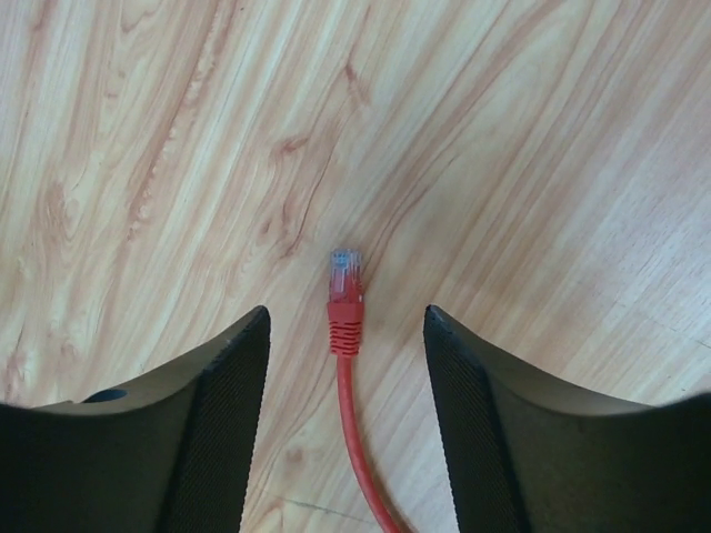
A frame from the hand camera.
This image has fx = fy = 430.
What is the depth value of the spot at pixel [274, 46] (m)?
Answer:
0.183 meters
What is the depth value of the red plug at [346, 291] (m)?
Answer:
0.174 meters
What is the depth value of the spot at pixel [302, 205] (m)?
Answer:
0.185 meters
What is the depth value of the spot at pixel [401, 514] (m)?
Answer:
0.181 meters
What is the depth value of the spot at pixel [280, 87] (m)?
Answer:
0.184 meters
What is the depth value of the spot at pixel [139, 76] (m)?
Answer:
0.212 meters
